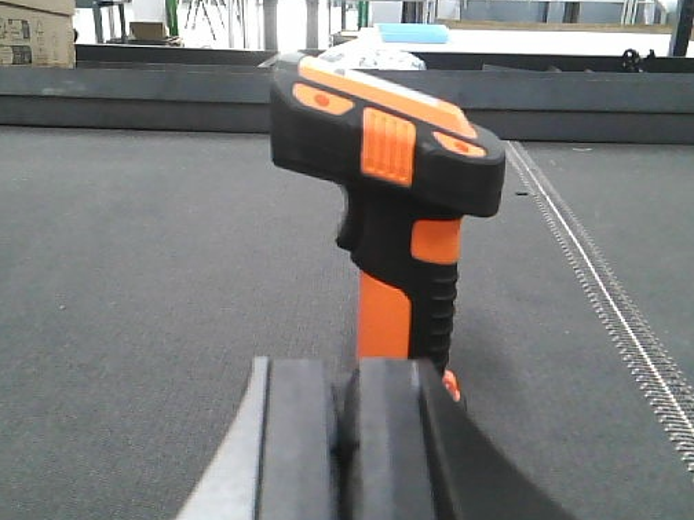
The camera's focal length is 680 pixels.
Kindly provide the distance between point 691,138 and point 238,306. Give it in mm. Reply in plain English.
Point 691,138 and point 238,306 sit about 674 mm from each other.

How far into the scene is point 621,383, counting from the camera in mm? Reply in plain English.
From the viewpoint of this photo, point 621,383 is 401 mm away.

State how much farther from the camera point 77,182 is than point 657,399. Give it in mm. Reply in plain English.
Seen from the camera, point 77,182 lies further off than point 657,399 by about 319 mm.

